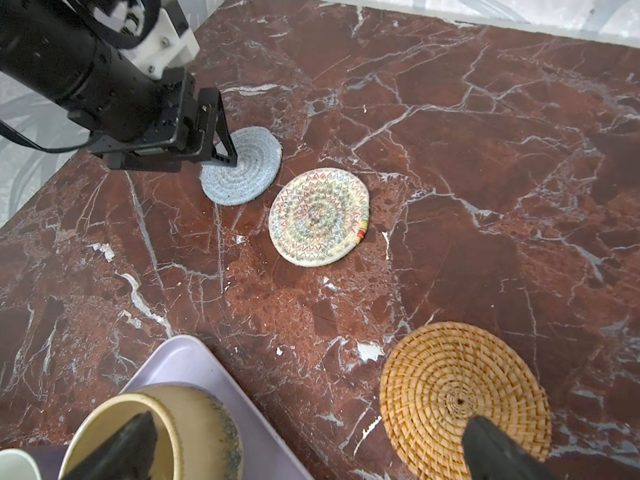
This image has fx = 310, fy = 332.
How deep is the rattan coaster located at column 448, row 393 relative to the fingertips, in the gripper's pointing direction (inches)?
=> 3.7 inches
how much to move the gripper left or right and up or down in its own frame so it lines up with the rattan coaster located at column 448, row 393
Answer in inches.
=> right: 4.1 inches and down: 3.8 inches
